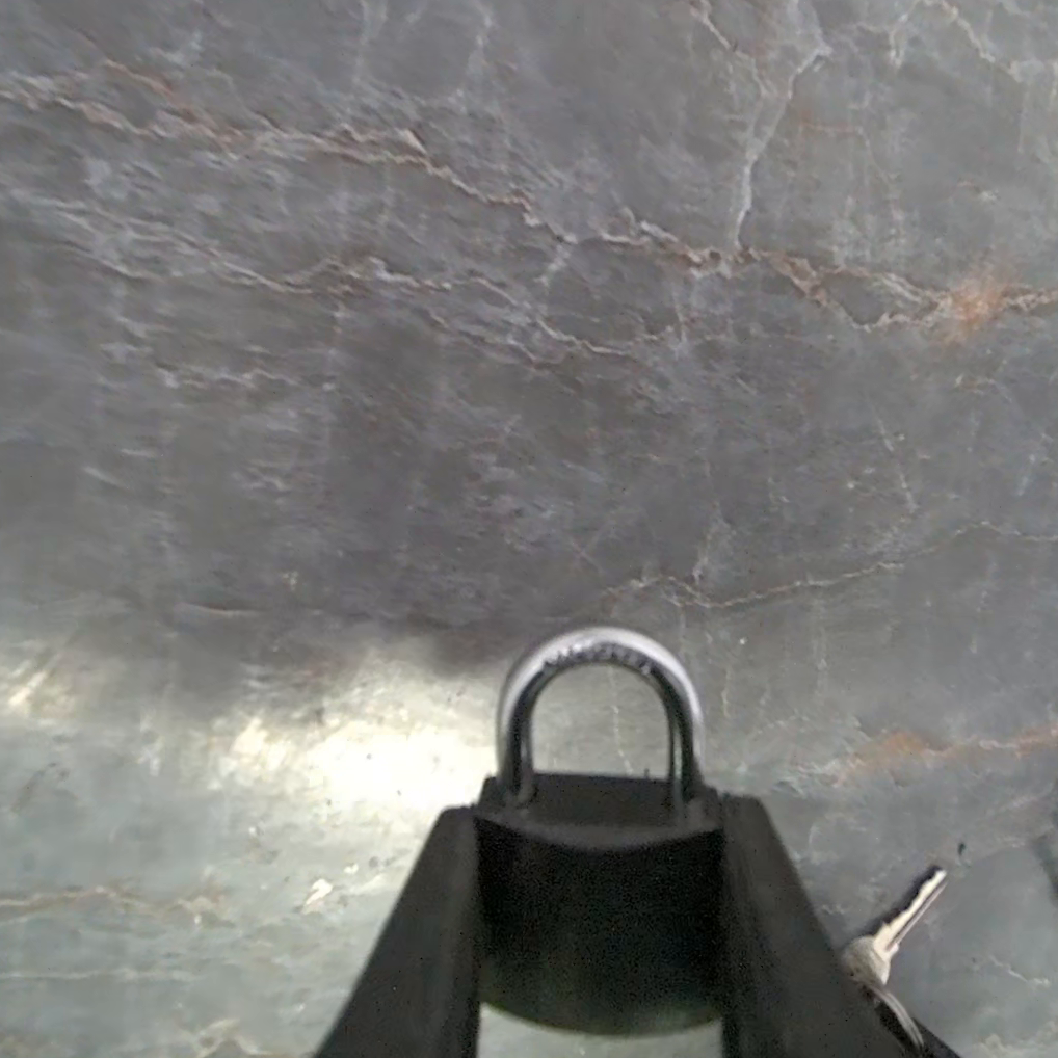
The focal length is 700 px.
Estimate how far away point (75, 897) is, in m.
0.114
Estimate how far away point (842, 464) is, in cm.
15.1
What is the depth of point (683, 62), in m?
0.125
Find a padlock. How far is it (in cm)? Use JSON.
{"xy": [597, 847], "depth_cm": 8.0}
